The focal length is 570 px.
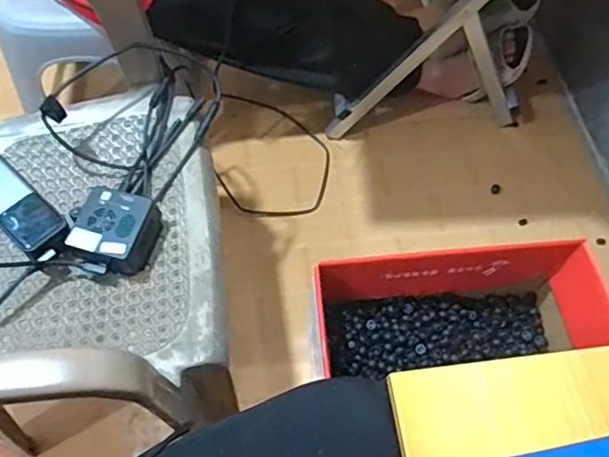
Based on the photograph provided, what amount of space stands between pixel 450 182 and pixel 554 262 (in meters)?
0.30

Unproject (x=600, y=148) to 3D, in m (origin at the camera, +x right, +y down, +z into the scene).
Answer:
(0.579, -0.157, 1.120)

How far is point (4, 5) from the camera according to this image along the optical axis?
2.522 ft

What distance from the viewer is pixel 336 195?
1.04 metres

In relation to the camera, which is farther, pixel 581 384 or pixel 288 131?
pixel 288 131

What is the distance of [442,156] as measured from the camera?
110.3cm

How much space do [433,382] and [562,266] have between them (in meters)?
0.57

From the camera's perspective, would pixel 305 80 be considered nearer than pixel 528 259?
No

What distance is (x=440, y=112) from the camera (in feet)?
3.74

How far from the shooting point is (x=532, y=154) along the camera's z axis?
43.18 inches

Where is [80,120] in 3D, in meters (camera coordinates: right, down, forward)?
(-0.279, -0.136, 0.716)

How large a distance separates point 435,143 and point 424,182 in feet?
0.30

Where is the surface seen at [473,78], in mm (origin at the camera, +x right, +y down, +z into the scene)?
(329, -292, 1117)

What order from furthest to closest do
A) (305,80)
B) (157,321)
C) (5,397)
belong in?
(305,80), (157,321), (5,397)

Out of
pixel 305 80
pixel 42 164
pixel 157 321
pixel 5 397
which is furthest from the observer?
pixel 305 80

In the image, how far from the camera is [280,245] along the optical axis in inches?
38.96

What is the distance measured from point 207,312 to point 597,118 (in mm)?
913

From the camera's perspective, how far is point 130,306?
0.61 metres

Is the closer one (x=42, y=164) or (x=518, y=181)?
(x=42, y=164)

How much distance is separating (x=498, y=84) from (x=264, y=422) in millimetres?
849

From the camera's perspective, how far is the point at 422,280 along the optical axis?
813 mm

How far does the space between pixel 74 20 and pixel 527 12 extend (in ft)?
2.46

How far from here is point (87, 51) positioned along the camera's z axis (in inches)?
32.86
